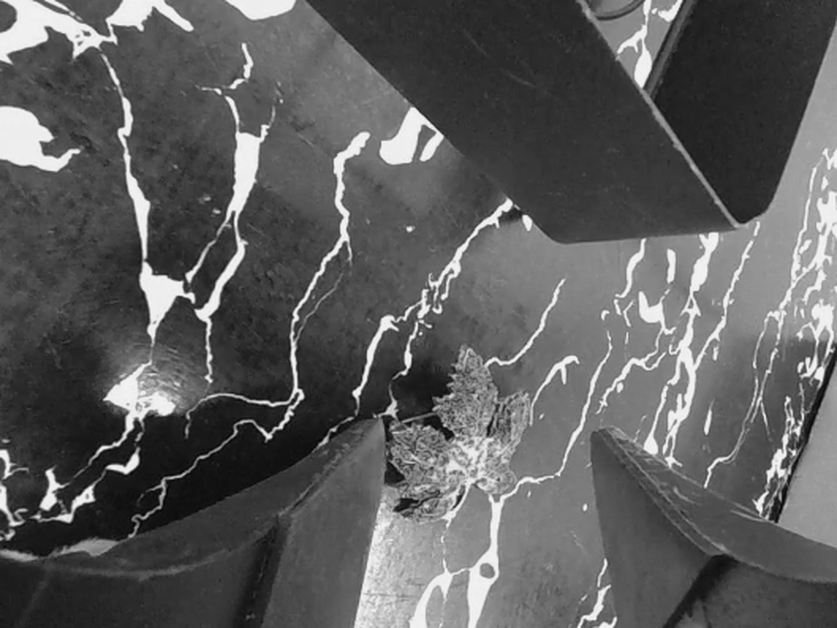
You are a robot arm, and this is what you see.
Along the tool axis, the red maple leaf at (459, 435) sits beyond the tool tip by 0.3 inches.
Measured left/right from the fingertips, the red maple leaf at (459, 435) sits 0.2 inches to the left.
